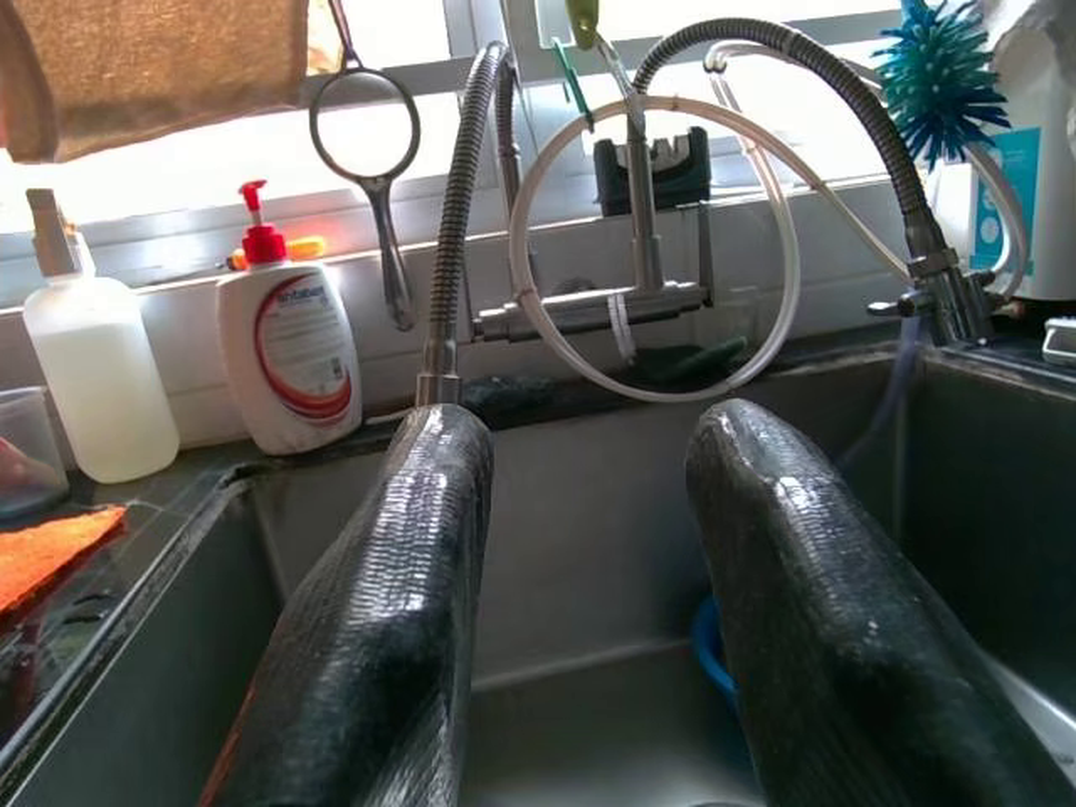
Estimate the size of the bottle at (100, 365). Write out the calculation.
Physical size ≈ 20.5 cm
Endpoints: (36, 188), (141, 476)
Apparent size = √((141 - 36)² + (476 - 188)²) = 307 px
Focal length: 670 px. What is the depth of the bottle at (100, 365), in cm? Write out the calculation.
Distance = focal length × physical size / apparent size = 670 × 20.5 / 307 = 44.7 cm
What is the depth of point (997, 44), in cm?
45.0
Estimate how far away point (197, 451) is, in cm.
52.7
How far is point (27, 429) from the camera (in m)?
0.452
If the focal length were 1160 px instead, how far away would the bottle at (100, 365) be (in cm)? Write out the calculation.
Distance = focal length × physical size / apparent size = 1160 × 20.5 / 307 = 77.5 cm
